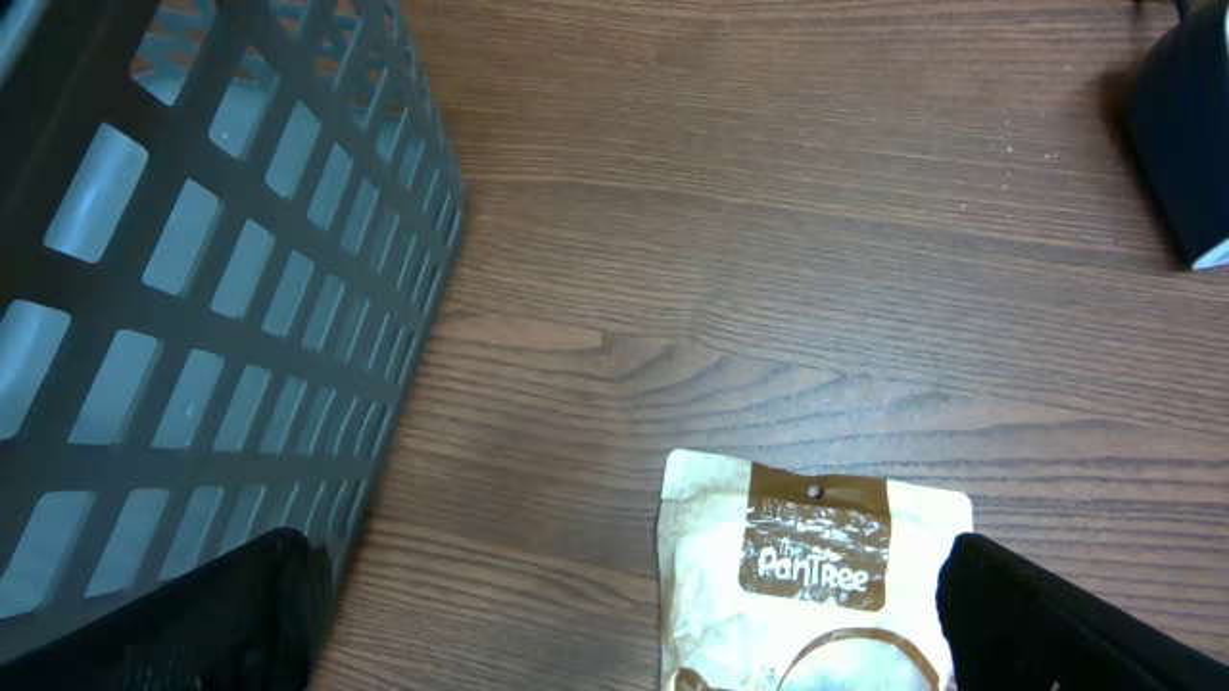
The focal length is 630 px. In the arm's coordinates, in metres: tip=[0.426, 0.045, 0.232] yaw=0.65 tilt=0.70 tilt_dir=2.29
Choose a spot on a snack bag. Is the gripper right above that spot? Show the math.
Snack bag: at (799, 557)
Spot straight below the gripper: (642, 522)
Gap right in the image ≈ 0.080 m
Gap up in the image ≈ -0.017 m
Image right, in the arm's axes = (cos(yaw), sin(yaw)) = (cos(0.65), sin(0.65)) = (0.796, 0.605)
Image up, in the arm's axes = (-sin(yaw), cos(yaw)) = (-0.605, 0.796)
Move = gap right · image right + gap up · image up = 0.080 · (0.796, 0.605) + (-0.017) · (-0.605, 0.796) = (0.074, 0.035) m
Target = tip + move = (0.426, 0.045) + (0.074, 0.035) = (0.500, 0.080) m
Distance to move = √(0.074² + 0.035²) = 0.082 m
Lined up (within 0.02 m)? 0.082 ≥ 0.02, so no
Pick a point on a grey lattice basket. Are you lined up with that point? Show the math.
Grey lattice basket: at (233, 189)
Spot straight below the gripper: (642, 522)
Gap right in the image ≈ -0.103 m
Gap up in the image ≈ 0.089 m
Image right, in the arm's axes = (cos(yaw), sin(yaw)) = (cos(0.65), sin(0.65)) = (0.796, 0.605)
Image up, in the arm's axes = (-sin(yaw), cos(yaw)) = (-0.605, 0.796)
Move = gap right · image right + gap up · image up = -0.103 · (0.796, 0.605) + 0.089 · (-0.605, 0.796) = (-0.136, 0.009) m
Target = tip + move = (0.426, 0.045) + (-0.136, 0.009) = (0.290, 0.054) m
Distance to move = √((-0.136)² + 0.009²) = 0.136 m
Lined up (within 0.02 m)? 0.136 ≥ 0.02, so no
